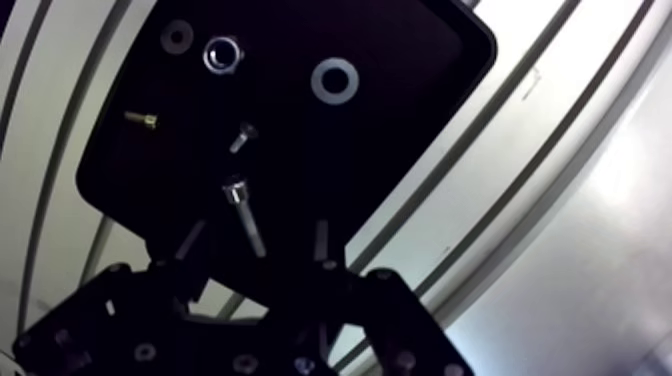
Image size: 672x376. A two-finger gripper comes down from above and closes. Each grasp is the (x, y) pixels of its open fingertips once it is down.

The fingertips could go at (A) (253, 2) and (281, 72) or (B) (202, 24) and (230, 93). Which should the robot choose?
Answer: B

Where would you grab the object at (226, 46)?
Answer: [[218, 15], [234, 94]]

